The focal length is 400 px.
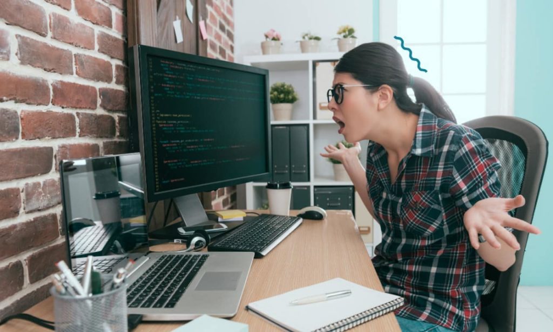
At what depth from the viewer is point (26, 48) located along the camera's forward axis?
2.66 feet

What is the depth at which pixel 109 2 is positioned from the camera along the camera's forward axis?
115cm

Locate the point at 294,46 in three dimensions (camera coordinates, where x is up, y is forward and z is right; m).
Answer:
(0.82, 2.77, 0.12)

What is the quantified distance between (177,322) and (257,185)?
2001 mm

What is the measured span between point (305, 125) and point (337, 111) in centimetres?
124

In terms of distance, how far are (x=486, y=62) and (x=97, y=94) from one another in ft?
8.66

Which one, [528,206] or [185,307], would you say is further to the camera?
[528,206]

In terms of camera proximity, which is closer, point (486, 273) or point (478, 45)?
point (486, 273)

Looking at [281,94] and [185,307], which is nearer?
[185,307]

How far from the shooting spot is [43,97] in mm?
867

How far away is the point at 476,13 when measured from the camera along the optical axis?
2.77 m

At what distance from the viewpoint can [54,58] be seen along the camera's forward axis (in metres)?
0.90

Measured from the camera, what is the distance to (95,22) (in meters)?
1.08

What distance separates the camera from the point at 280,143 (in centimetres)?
247

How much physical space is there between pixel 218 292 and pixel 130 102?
2.44 ft

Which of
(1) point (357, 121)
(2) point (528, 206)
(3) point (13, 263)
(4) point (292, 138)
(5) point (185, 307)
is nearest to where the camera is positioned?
(5) point (185, 307)

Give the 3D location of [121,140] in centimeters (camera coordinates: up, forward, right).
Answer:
(8, 121, -46)

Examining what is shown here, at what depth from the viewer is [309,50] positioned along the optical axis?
101 inches

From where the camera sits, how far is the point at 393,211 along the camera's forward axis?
45.8 inches

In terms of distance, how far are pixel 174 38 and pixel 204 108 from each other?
0.50 meters

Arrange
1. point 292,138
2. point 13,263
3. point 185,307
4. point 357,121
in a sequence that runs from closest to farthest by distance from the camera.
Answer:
point 185,307, point 13,263, point 357,121, point 292,138

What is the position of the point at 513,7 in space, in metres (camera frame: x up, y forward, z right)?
(1.05, 2.68, 1.57)

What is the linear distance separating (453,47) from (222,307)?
2.74m
